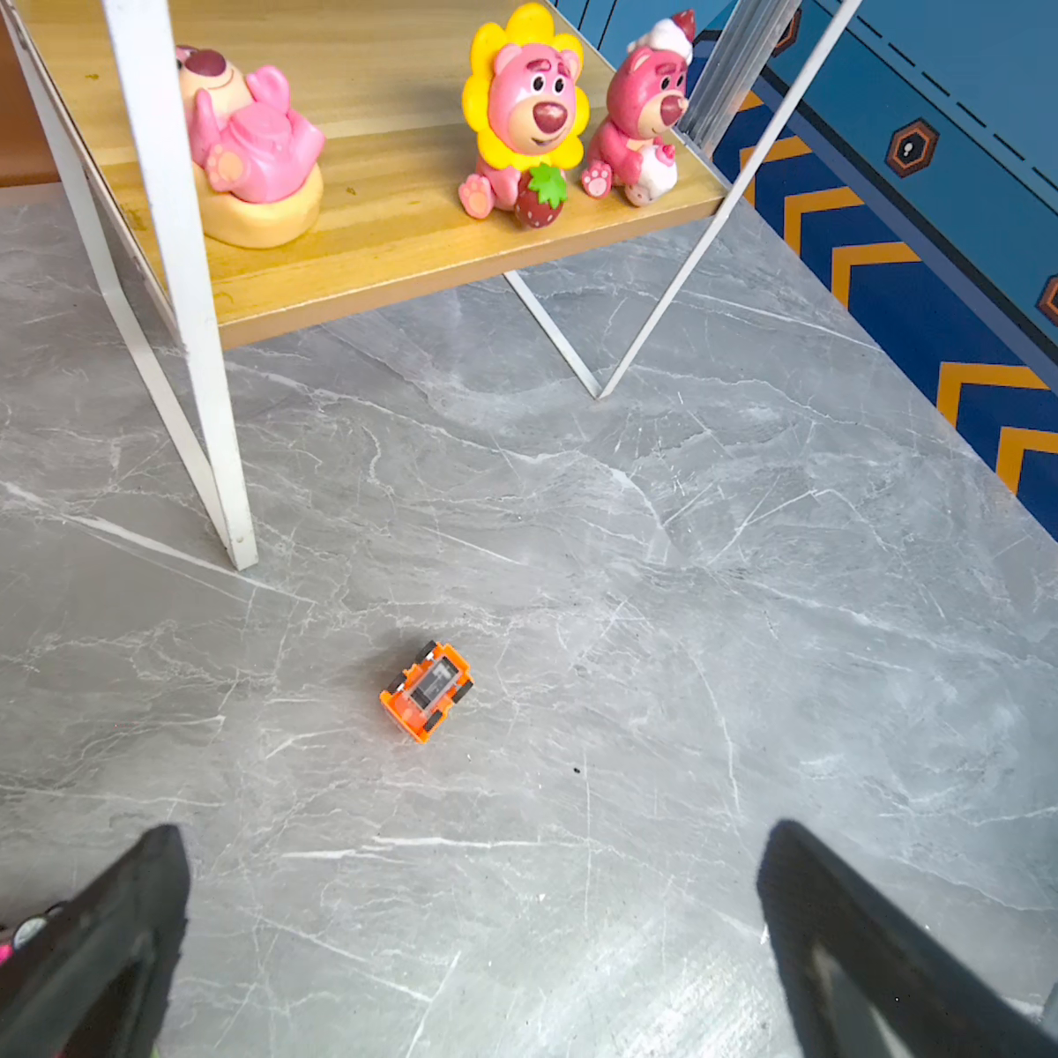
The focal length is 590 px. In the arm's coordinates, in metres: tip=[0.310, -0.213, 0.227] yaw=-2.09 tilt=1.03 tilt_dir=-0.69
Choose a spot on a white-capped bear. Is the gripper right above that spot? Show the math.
White-capped bear: pixel (639, 112)
Going straight down, the gripper lands at: (349, 890)
Offset right in the image: about 0.078 m
Offset up in the image: about 0.265 m
Image right, in the arm's axes = (cos(yaw), sin(yaw)) = (cos(-2.09), sin(-2.09)) = (-0.496, -0.868)
Image up, in the arm's axes = (-sin(yaw), cos(yaw)) = (0.868, -0.496)
Move = offset right * image right + offset up * image up = 0.078 * (-0.496, -0.868) + 0.265 * (0.868, -0.496) = (0.191, -0.199) m
Goal = tip + move = (0.310, -0.213) + (0.191, -0.199) = (0.501, -0.412) m
Length of the move = sqrt(0.191^2 + (-0.199)^2) = 0.276 m
Lined up (within 0.02 m)? 0.276 >= 0.02, so no
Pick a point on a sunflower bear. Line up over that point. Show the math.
Sunflower bear: pixel (525, 99)
Going straight down, the gripper lands at: (349, 890)
Offset right in the image: about 0.021 m
Offset up in the image: about 0.233 m
Image right, in the arm's axes = (cos(yaw), sin(yaw)) = (cos(-2.09), sin(-2.09)) = (-0.496, -0.868)
Image up, in the arm's axes = (-sin(yaw), cos(yaw)) = (0.868, -0.496)
Move = offset right * image right + offset up * image up = 0.021 * (-0.496, -0.868) + 0.233 * (0.868, -0.496) = (0.192, -0.134) m
Goal = tip + move = (0.310, -0.213) + (0.192, -0.134) = (0.502, -0.347) m
Length of the move = sqrt(0.192^2 + (-0.134)^2) = 0.234 m
Lined up to begin with (within 0.02 m)? 0.234 >= 0.02, so no
